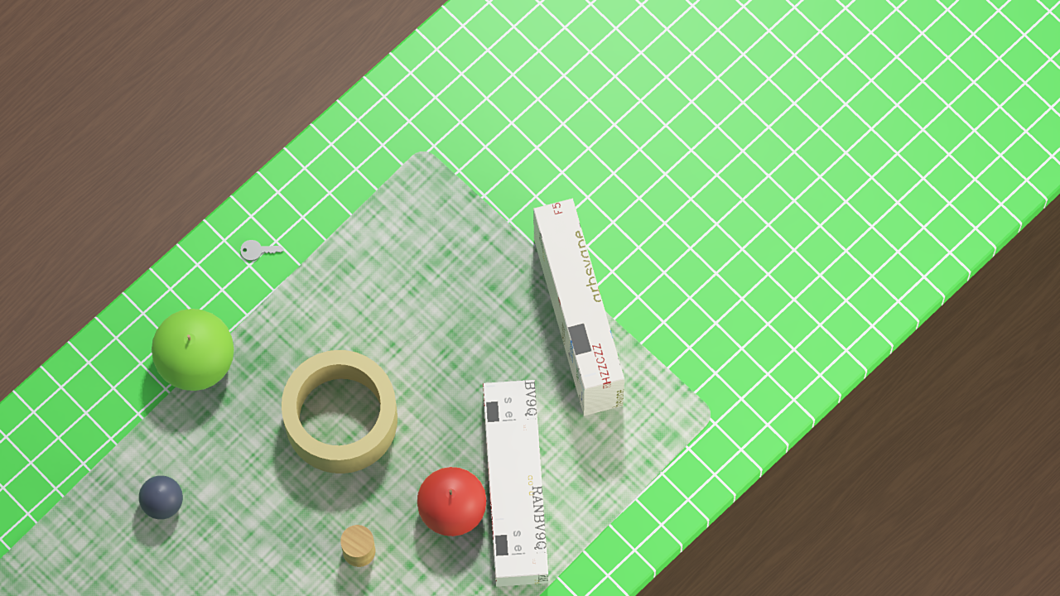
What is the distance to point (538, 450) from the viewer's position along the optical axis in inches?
149.14

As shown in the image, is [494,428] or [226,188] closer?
[494,428]

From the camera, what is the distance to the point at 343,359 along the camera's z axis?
3801 millimetres

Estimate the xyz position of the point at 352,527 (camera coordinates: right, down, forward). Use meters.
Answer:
(-0.159, 0.205, 3.766)

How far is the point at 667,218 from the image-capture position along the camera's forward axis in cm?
389.0

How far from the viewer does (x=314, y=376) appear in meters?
3.81

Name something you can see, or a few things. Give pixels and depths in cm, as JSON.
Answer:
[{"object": "key", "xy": [257, 250], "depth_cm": 388.0}]

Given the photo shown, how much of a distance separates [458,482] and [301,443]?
0.15m

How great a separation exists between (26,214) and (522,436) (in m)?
1.02

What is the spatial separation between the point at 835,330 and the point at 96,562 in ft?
2.31

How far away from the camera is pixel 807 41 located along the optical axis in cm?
394.0

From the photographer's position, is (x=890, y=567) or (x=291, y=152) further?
(x=890, y=567)

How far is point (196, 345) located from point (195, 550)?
0.608 feet

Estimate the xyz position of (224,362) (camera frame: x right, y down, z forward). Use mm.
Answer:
(-275, 59, 3801)

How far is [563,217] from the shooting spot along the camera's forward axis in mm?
3794

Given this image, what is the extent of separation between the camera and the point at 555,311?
12.640 ft

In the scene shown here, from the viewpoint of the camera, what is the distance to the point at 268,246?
12.735 ft
